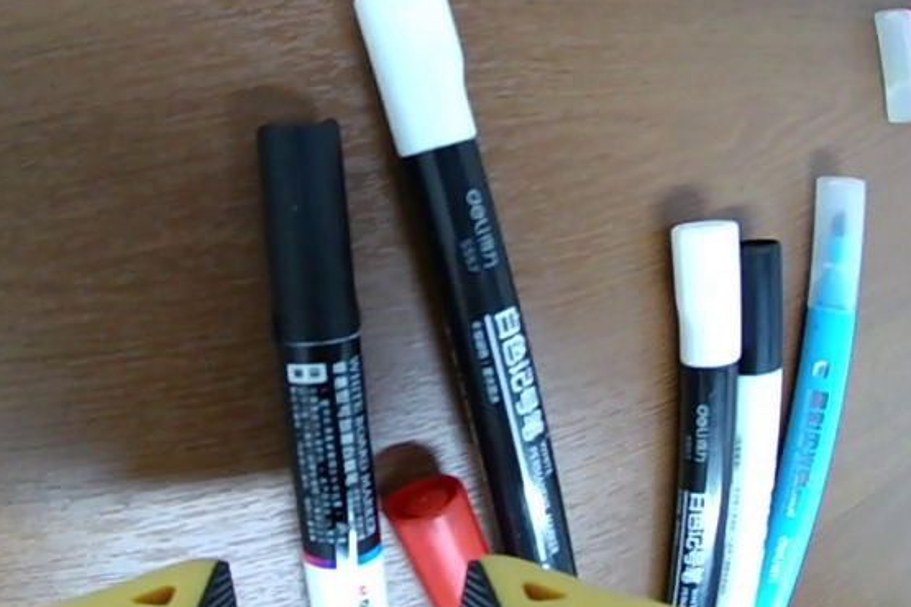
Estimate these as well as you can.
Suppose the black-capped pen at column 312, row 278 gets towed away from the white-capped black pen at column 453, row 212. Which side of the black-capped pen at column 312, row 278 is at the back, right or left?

right

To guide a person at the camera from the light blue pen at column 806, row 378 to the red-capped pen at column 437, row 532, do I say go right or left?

left

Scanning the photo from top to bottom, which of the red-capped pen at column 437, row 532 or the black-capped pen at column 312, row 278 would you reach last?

the red-capped pen

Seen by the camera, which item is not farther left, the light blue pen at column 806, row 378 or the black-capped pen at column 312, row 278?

the light blue pen

